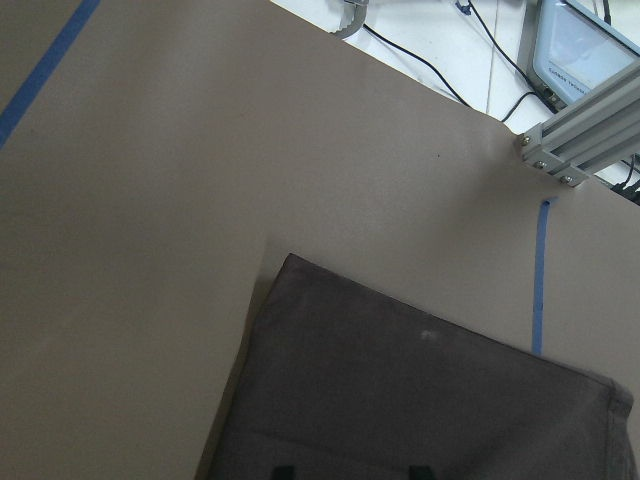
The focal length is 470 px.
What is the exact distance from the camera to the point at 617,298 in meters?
0.427

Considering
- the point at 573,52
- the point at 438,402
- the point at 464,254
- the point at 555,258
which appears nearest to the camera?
the point at 438,402

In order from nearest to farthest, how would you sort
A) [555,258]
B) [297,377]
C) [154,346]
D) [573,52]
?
[154,346]
[297,377]
[555,258]
[573,52]

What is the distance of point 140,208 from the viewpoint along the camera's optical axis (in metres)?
0.283

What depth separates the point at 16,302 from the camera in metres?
0.241

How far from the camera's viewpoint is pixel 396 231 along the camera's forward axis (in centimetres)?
35.3

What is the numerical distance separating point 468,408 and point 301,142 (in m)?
0.225

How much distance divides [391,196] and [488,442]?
0.190 m

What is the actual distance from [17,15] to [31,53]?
0.029m

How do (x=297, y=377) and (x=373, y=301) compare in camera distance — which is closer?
(x=297, y=377)

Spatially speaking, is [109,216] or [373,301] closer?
[109,216]

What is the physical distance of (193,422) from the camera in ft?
0.838

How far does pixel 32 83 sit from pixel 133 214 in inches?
3.99

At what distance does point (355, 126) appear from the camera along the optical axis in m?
0.371

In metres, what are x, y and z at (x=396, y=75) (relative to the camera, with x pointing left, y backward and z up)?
(-0.067, -0.408, 0.147)

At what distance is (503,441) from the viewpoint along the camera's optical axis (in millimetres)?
328

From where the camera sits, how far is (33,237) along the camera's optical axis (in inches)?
10.01

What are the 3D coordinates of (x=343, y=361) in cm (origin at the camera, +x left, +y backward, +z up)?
(-1.5, -30.1, -7.7)

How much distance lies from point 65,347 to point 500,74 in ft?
2.032

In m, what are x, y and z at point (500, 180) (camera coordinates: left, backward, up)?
(-0.161, -0.416, 0.056)

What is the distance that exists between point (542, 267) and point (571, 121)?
4.89 inches

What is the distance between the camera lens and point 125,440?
0.240 metres

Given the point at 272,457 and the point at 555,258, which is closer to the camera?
the point at 272,457
